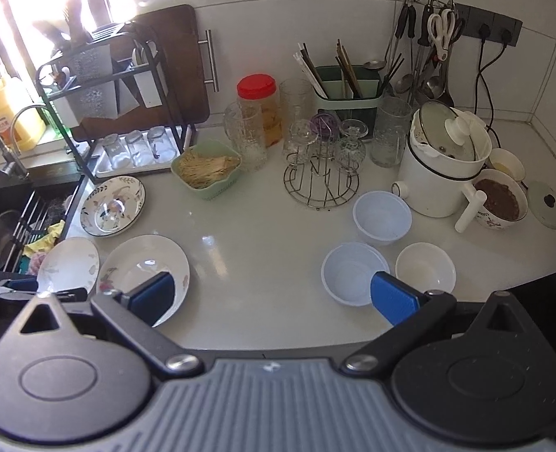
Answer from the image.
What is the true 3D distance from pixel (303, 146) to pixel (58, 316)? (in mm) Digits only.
600

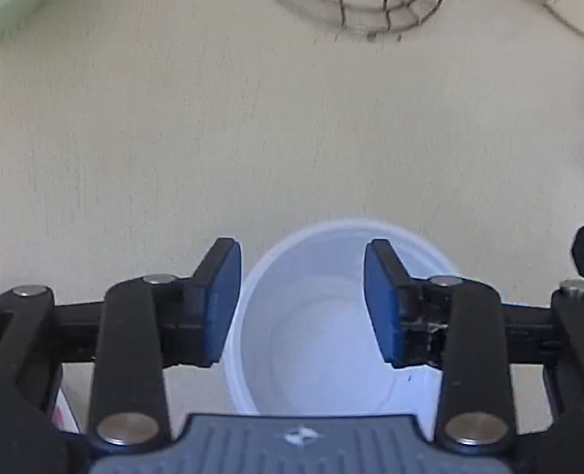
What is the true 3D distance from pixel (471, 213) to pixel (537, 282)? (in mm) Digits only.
66

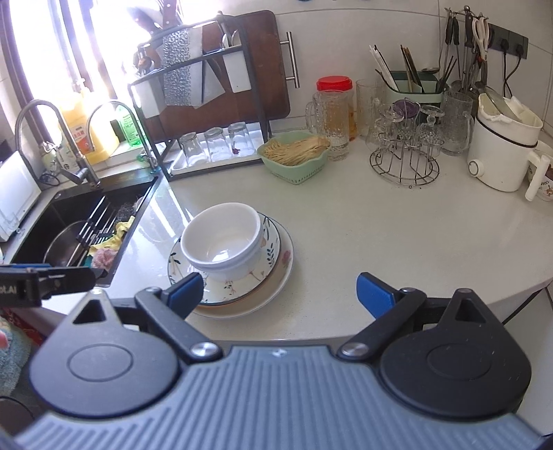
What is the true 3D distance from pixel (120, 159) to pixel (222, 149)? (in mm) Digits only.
479

